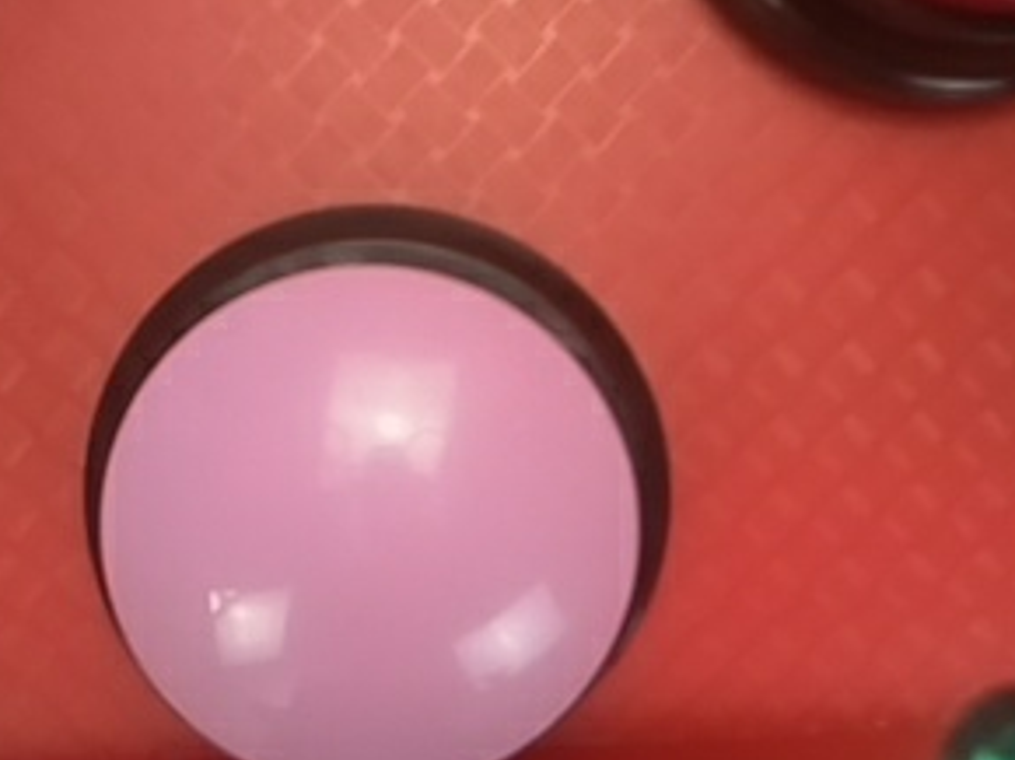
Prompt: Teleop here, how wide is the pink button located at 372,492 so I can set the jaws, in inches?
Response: 2.7 inches.

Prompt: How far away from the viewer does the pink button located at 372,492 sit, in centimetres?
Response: 14.6 centimetres.

